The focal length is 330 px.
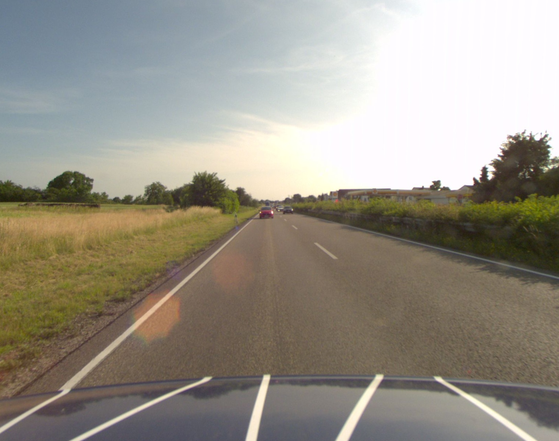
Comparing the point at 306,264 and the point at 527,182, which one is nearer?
the point at 306,264

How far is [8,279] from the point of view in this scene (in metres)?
7.84

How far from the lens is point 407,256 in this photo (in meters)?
10.3

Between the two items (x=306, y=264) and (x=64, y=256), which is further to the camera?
(x=64, y=256)

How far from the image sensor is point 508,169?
117 feet

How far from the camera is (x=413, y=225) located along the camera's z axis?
15589mm

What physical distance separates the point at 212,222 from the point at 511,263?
2738 centimetres

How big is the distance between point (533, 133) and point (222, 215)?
36888 millimetres

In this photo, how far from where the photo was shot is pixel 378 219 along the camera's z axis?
20.5 m

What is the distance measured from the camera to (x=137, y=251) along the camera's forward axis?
13.0 m

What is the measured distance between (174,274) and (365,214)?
16.2 m

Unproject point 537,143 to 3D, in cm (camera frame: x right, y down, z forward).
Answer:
(2517, -763, 3358)

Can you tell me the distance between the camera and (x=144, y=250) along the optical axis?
14.4 m

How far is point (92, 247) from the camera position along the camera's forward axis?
1246cm

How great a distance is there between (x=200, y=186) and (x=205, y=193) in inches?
53.8

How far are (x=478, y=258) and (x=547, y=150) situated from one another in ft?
108

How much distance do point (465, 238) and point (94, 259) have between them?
1265 centimetres

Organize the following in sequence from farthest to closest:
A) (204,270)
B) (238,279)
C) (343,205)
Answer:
1. (343,205)
2. (204,270)
3. (238,279)

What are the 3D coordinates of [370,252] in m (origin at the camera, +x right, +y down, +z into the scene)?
(2.95, 1.06, 11.22)

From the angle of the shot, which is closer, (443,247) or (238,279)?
(238,279)

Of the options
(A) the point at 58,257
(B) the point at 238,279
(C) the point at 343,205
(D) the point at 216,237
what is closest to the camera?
(B) the point at 238,279

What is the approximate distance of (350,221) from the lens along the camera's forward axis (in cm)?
2522

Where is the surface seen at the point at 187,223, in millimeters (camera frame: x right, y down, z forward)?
(-7703, 260, 27052)
